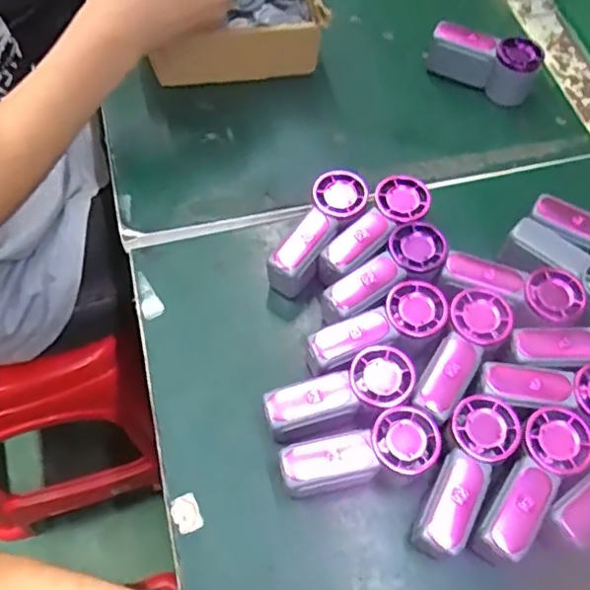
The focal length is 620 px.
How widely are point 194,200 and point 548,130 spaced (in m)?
0.315

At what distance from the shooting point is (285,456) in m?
0.364

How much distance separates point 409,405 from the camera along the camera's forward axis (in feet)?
1.220

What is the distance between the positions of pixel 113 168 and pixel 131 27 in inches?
4.47

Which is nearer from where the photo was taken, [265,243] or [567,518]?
[567,518]

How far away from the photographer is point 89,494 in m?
0.960

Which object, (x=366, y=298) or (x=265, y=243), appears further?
(x=265, y=243)

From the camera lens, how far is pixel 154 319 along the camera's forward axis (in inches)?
17.40

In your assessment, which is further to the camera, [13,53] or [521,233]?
[13,53]

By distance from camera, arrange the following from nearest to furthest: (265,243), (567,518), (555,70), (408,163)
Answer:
(567,518) → (265,243) → (408,163) → (555,70)

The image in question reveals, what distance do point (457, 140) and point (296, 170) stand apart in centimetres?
15.5

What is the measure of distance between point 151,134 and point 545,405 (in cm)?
37.0

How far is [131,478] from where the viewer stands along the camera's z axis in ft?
3.213

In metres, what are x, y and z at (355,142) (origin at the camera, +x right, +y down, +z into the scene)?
(0.051, -0.127, 0.519)

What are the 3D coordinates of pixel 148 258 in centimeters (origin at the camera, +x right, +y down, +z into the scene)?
(-11.1, -2.7, 47.1)

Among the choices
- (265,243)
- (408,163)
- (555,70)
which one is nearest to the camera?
(265,243)

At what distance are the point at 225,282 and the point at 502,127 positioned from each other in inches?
11.46

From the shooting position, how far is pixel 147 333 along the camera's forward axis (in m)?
0.436

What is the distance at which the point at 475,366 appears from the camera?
1.271ft

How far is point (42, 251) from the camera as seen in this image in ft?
1.957

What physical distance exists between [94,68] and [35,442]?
2.923 ft

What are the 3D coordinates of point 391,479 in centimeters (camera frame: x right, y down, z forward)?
(6.1, 11.7, 39.3)

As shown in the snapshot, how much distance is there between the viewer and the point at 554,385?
37.9 cm
